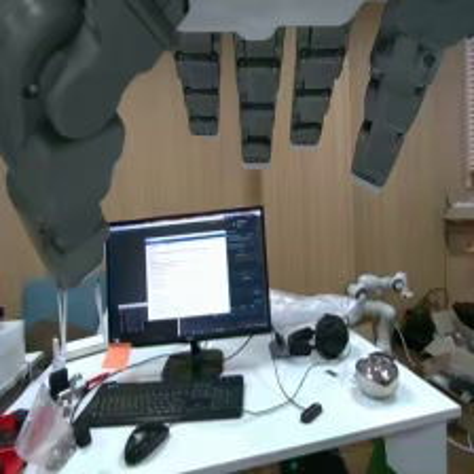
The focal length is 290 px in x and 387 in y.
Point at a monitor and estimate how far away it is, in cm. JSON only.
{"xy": [193, 278], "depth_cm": 97.3}
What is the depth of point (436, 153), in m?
3.045
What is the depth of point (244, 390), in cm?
83.4
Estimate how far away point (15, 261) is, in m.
2.328
